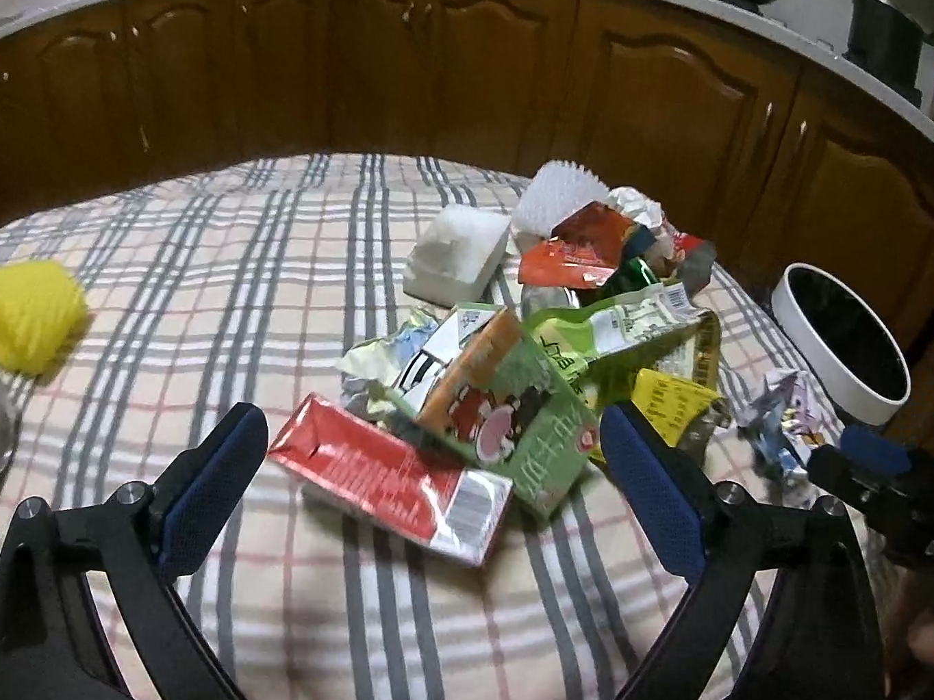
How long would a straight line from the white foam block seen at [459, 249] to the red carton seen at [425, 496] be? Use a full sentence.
The distance from the white foam block seen at [459, 249] to the red carton seen at [425, 496] is 17.0 cm.
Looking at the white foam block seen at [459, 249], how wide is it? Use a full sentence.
Width-wise, the white foam block seen at [459, 249] comes in at 5.3 cm.
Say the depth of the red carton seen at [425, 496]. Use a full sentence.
The red carton seen at [425, 496] appears at a camera distance of 13.1 cm.
